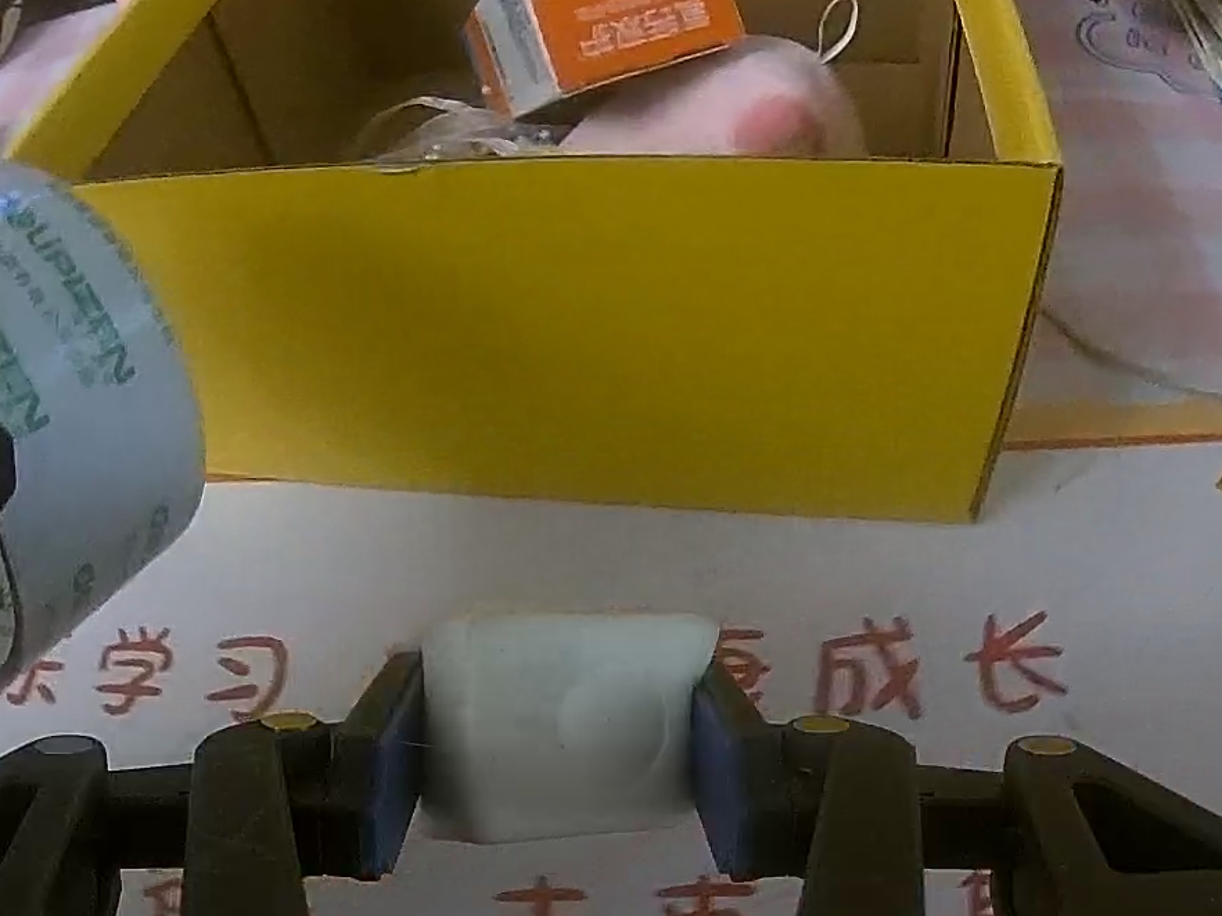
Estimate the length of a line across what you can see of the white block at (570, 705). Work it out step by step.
True span ≈ 2.7 cm
Opposite edges: (570, 614), (570, 836)
Apparent span = 836 − 614 = 222 px
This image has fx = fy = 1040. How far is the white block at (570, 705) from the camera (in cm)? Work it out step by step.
Depth = focal length × true span ÷ apparent span = 1040 × 2.7 ÷ 222 = 12.6 cm
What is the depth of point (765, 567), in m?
0.262
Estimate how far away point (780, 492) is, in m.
0.260
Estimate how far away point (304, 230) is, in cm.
21.2
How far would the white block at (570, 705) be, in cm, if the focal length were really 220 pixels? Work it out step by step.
Depth = focal length × true span ÷ apparent span = 220 × 2.7 ÷ 222 = 2.7 cm
